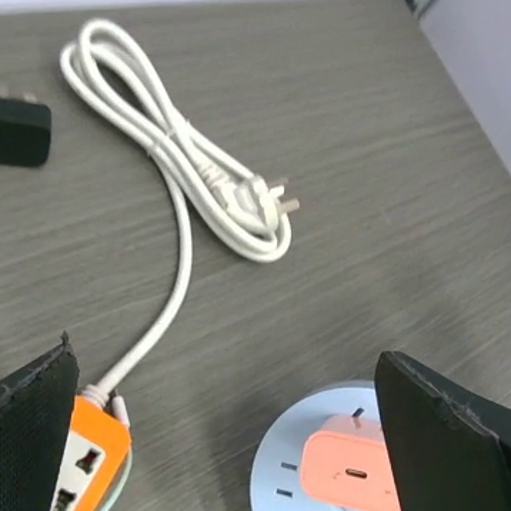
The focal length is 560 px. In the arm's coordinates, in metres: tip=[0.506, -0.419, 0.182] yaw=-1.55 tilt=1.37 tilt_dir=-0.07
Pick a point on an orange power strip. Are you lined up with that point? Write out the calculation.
Orange power strip: pixel (97, 446)
Going straight down, the gripper lands at: (119, 448)
Gap right in the image ~ -0.010 m
Gap up in the image ~ 0.000 m
Image right, in the arm's axes = (cos(yaw), sin(yaw)) = (cos(-1.55), sin(-1.55)) = (0.021, -1.000)
Image up, in the arm's axes = (-sin(yaw), cos(yaw)) = (1.000, 0.021)
Move = gap right * image right + gap up * image up = -0.010 * (0.021, -1.000) + 0.000 * (1.000, 0.021) = (0.000, 0.010) m
Target = tip + move = (0.506, -0.419) + (0.000, 0.010) = (0.506, -0.409) m
Length of the move = sqrt(0.000**2 + 0.010**2) = 0.010 m
Lined up (within 0.02 m)? 0.010 < 0.02, so yes
